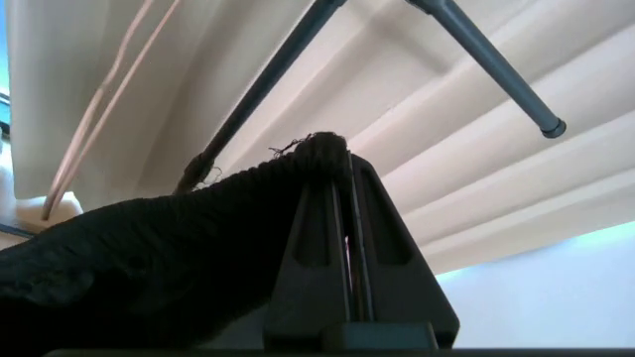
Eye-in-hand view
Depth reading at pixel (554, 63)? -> About 18.8 inches
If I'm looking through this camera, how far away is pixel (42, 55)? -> About 22.3 inches
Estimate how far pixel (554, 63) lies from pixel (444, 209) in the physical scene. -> About 18.6 inches
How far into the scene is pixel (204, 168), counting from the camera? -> About 17.7 inches
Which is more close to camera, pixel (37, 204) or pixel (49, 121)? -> Pixel (49, 121)
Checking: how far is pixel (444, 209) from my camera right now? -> About 34.3 inches
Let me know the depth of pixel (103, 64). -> About 24.9 inches
